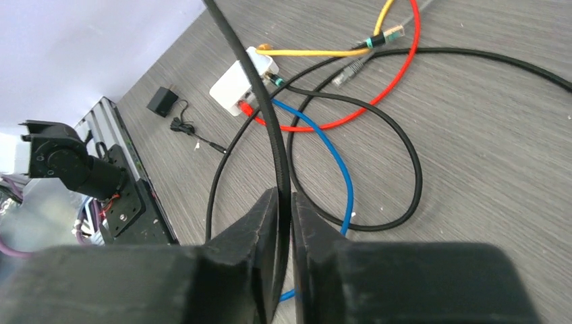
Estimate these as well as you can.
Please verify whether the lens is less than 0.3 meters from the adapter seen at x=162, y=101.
no
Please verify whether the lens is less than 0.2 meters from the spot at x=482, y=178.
no
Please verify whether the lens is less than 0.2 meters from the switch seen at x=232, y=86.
no
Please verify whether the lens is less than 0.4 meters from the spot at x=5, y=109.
no
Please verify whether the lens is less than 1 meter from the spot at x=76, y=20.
yes
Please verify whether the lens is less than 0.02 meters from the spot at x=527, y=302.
no
